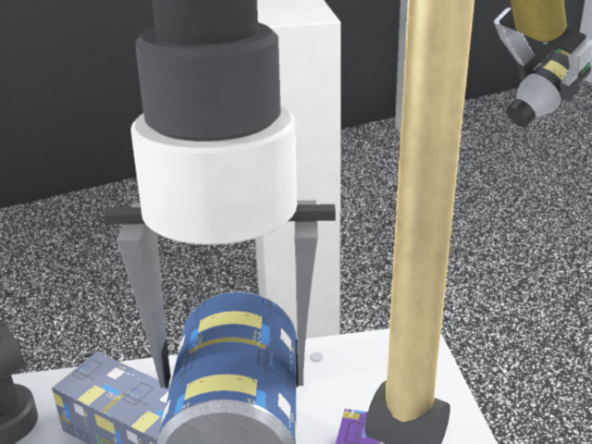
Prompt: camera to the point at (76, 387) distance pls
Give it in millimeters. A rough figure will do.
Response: 855

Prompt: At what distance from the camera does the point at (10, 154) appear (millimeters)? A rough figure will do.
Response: 2923

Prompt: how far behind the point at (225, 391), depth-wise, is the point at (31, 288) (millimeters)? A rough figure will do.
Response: 2134

